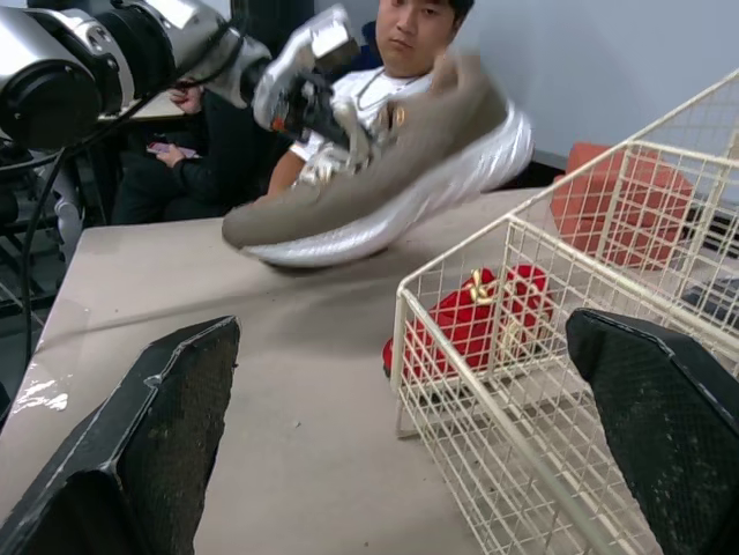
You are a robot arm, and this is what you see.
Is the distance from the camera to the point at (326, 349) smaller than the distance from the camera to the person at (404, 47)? yes
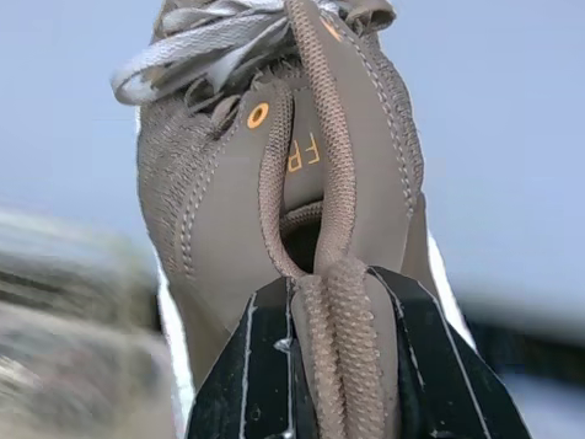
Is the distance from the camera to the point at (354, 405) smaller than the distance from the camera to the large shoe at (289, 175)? yes
